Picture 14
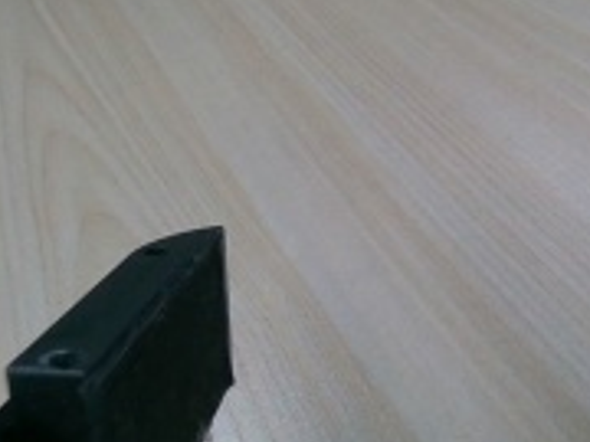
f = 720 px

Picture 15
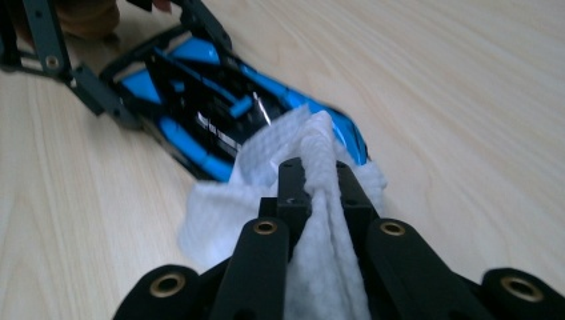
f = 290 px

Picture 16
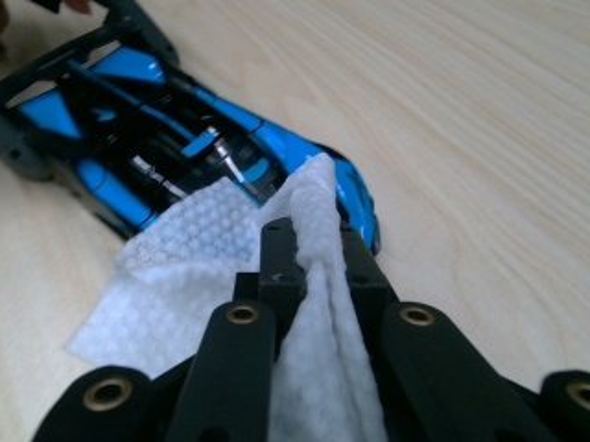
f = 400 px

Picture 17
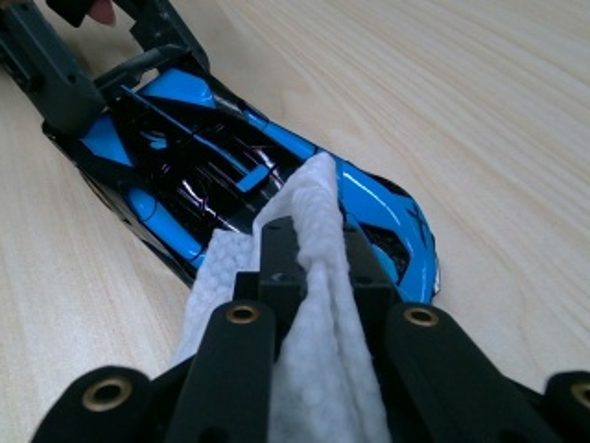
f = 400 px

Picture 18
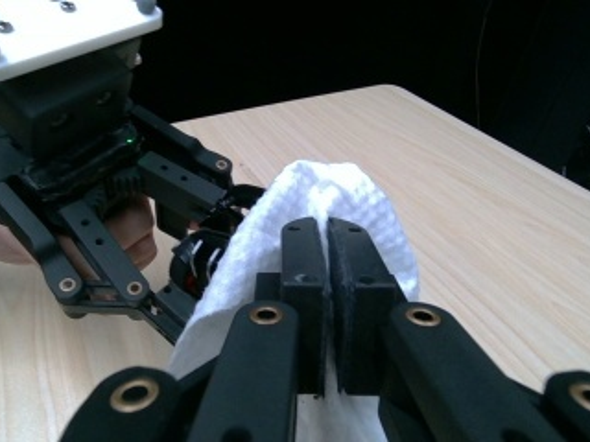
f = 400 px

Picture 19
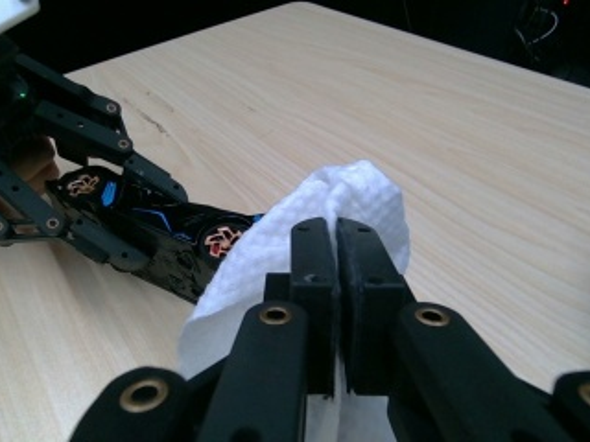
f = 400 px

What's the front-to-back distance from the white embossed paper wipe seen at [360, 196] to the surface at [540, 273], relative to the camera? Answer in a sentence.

Depth difference is 10.0 centimetres.

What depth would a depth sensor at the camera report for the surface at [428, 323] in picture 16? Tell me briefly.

Close to 6.9 centimetres.

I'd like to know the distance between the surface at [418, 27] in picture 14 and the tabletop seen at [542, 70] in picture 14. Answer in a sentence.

It comes to 4.4 centimetres.

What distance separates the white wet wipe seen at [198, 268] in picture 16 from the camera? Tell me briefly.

Roughly 10.6 centimetres.

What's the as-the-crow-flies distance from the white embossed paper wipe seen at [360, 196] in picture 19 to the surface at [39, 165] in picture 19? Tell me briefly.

19.8 centimetres or so.

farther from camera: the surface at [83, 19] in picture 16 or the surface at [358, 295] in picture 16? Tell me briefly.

The surface at [83, 19] in picture 16, by depth.

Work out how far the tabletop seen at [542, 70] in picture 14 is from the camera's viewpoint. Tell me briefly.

Estimated at 18.4 centimetres.

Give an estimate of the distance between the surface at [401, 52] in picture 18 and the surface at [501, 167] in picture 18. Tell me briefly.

Around 88.6 centimetres, point to point.

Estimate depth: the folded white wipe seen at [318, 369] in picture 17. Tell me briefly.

Close to 6.5 centimetres.

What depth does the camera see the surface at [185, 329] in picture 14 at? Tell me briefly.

Estimated at 8.4 centimetres.

